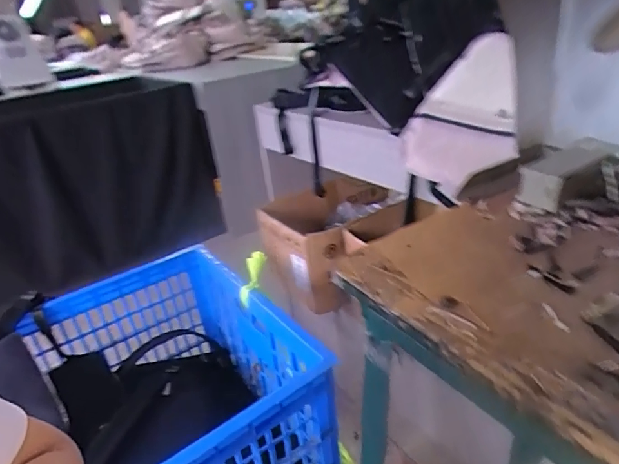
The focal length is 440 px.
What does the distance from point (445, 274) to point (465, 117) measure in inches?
19.72

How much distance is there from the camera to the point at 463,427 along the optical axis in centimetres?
109.2

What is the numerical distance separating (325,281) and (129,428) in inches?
23.42

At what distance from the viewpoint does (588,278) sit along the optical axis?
0.341 metres

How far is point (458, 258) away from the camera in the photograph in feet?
1.286

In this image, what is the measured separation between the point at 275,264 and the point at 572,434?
1122 mm

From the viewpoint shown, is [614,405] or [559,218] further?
[559,218]

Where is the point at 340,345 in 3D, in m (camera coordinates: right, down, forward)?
(0.089, 0.323, 1.252)

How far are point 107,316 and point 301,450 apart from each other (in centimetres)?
66.6

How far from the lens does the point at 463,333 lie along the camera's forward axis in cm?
30.1

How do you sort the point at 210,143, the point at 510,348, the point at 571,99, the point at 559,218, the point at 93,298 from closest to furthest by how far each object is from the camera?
the point at 510,348
the point at 559,218
the point at 571,99
the point at 93,298
the point at 210,143

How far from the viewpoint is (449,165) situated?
73.5cm

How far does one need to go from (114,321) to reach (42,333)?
0.549 ft

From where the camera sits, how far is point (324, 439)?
2.693ft

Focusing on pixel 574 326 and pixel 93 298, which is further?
pixel 93 298

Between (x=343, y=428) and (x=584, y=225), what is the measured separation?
0.949m

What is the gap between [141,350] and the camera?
1.241 meters

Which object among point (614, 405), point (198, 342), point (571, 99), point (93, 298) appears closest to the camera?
point (614, 405)

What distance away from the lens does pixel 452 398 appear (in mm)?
1086

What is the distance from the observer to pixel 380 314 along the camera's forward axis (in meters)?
0.351

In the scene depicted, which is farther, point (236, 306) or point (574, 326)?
point (236, 306)

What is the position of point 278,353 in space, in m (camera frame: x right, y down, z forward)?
(-0.067, 0.265, 0.961)

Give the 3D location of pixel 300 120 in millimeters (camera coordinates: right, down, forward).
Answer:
(-24, -281, 1114)
